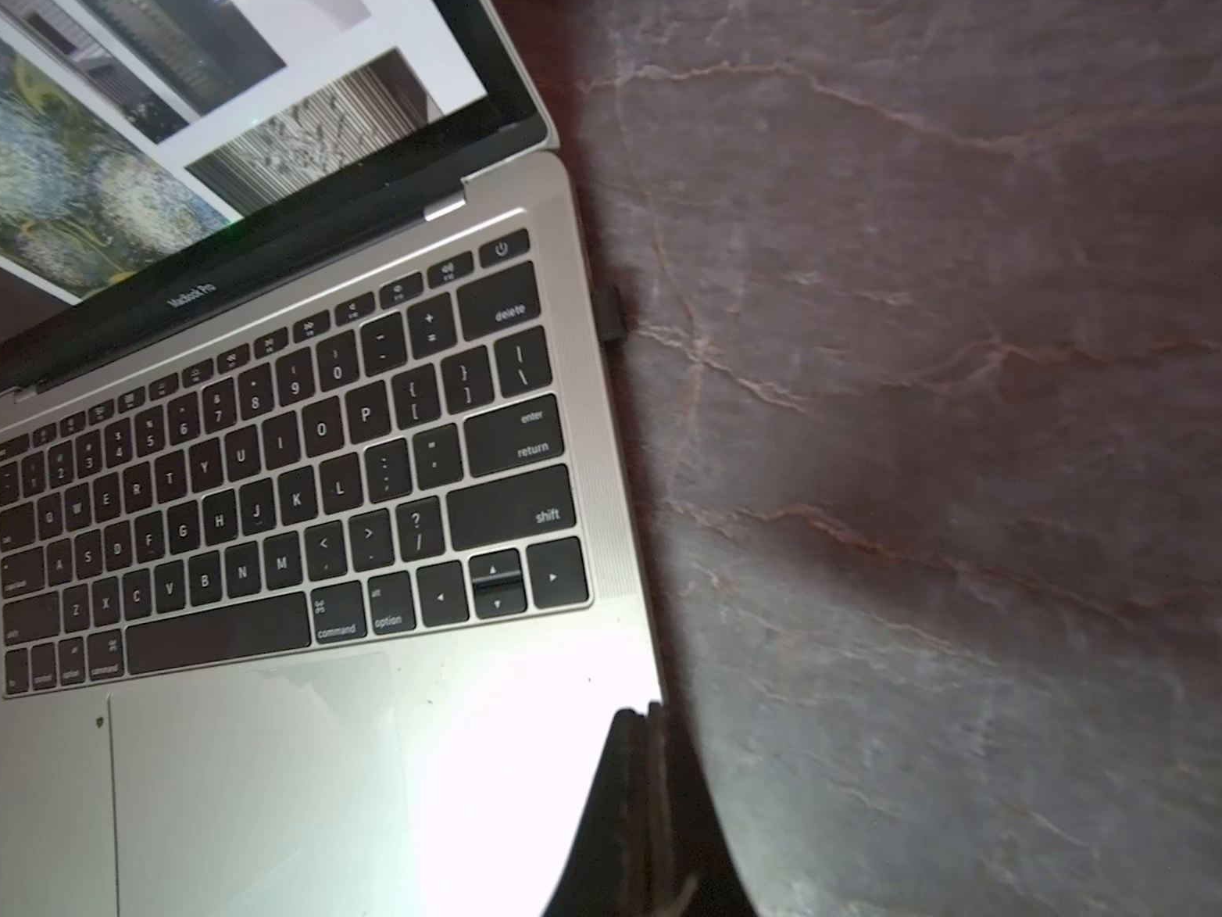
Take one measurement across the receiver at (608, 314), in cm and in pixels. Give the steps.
True span ≈ 1.6 cm
Edge pixels: (603, 285), (614, 343)
Span in pixels = √((614 - 603)² + (343 - 285)²) = 59 px
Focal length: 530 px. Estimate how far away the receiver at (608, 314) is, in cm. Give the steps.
Distance from the camera = focal length × true span / span in pixels = 530 × 1.6 / 59 = 14.4 cm
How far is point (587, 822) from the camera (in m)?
0.07
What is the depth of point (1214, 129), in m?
0.11
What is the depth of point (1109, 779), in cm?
11.2
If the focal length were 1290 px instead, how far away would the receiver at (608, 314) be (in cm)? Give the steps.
Distance from the camera = focal length × true span / span in pixels = 1290 × 1.6 / 59 = 35.0 cm
